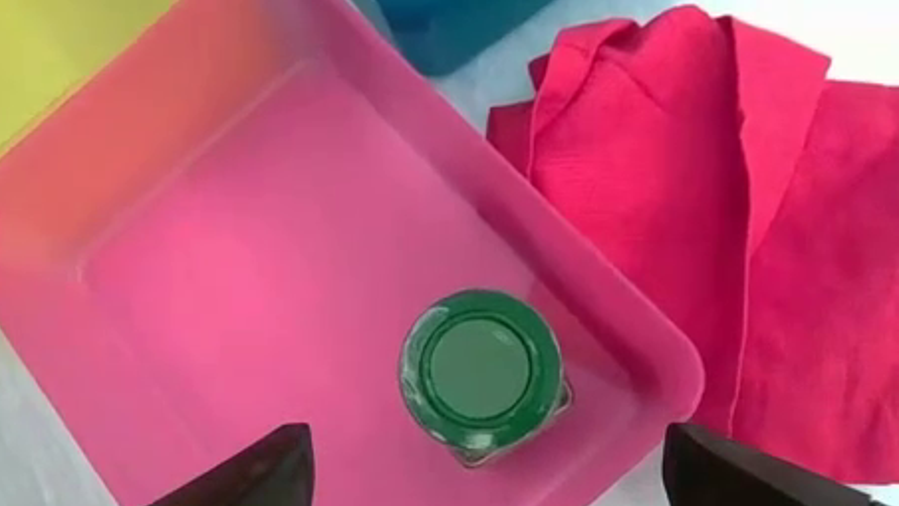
[request] How far do I shift left or right to line up with the pink plastic tray at <48, 239>?
[reply] Something like 19.3 cm left.
[request] Check the distance from my fingertips to the green round-lidded jar at <481, 374>.
[reply] The fingertips are 6.5 cm from the green round-lidded jar at <481, 374>.
